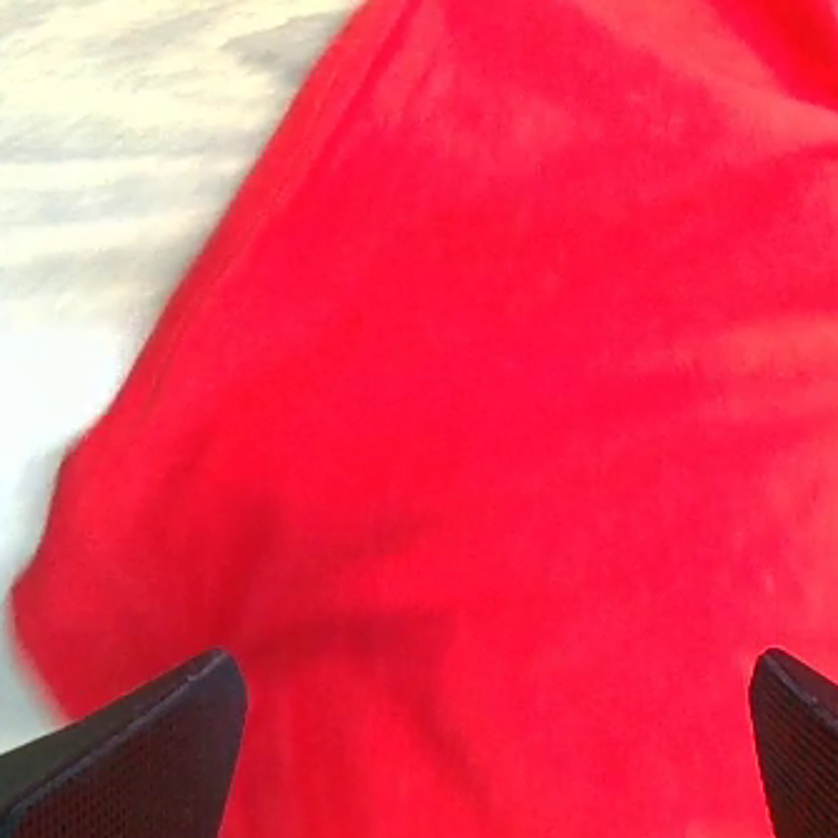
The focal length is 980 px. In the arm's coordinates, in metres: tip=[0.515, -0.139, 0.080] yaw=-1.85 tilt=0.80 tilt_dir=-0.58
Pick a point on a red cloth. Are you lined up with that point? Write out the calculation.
Red cloth: at (684, 303)
Going straight down, the gripper lands at: (430, 615)
Error right in the image: about 0.055 m
Error up in the image: about 0.063 m
Image right, in the arm's axes = (cos(yaw), sin(yaw)) = (cos(-1.85), sin(-1.85)) = (-0.276, -0.961)
Image up, in the arm's axes = (-sin(yaw), cos(yaw)) = (0.961, -0.276)
Move = error right * image right + error up * image up = 0.055 * (-0.276, -0.961) + 0.063 * (0.961, -0.276) = (0.045, -0.070) m
Goal = tip + move = (0.515, -0.139) + (0.045, -0.070) = (0.560, -0.209) m
Length of the move = sqrt(0.045^2 + (-0.070)^2) = 0.083 m
Lined up (within 0.02 m)? 0.083 >= 0.02, so no
